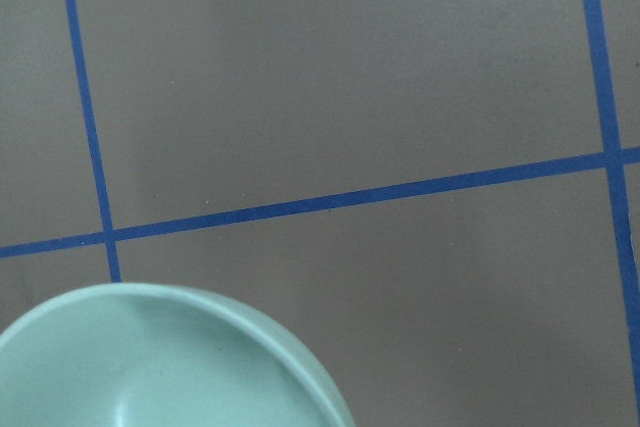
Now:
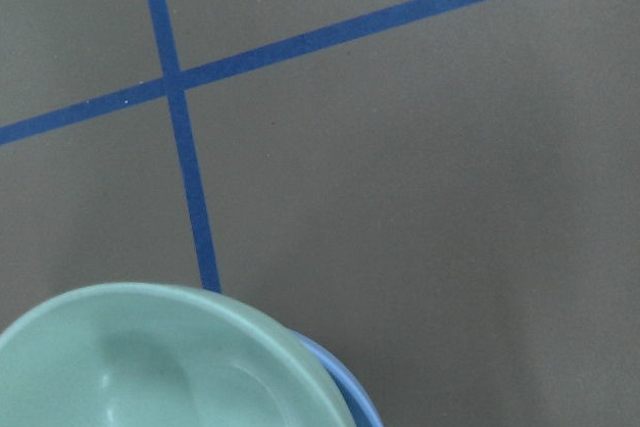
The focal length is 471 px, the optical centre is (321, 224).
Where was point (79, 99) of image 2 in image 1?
[56, 237]
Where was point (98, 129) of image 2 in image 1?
[66, 257]
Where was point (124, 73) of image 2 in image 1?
[81, 225]
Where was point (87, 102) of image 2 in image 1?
[60, 240]
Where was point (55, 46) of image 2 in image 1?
[43, 202]
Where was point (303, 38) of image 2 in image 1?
[182, 220]
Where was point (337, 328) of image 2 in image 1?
hidden
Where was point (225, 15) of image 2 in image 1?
[139, 199]
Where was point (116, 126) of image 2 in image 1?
[77, 256]
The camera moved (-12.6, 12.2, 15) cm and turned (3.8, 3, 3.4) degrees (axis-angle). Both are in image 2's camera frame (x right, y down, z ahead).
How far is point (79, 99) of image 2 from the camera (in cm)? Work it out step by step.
In image 1: (56, 237)
Lens distortion: small
Without the rotation = (56, 237) rotated by (-3.8, -3, -3.4) degrees = (23, 286)
Shift in y = 286 − 99 = 187 px
Pixels from centre = 286 − 224 = 62 px
Depth = (focal length × move down − pixels from centre × move ahead) ÷ shift = (471 × 12.2 − 62 × 15) ÷ 187 = (5746.2 − 930) ÷ 187 = 4816.2 ÷ 187 = 25.8 cm
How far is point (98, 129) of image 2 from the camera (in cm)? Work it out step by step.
In image 1: (66, 257)
Lens distortion: small
Without the rotation = (66, 257) rotated by (-3.8, -3, -3.4) degrees = (34, 307)
Shift in y = 307 − 129 = 178 px
Pixels from centre = 307 − 224 = 83 px
Depth = (focal length × move down − pixels from centre × move ahead) ÷ shift = (471 × 12.2 − 83 × 15) ÷ 178 = (5746.2 − 1245) ÷ 178 = 4501.2 ÷ 178 = 25.3 cm
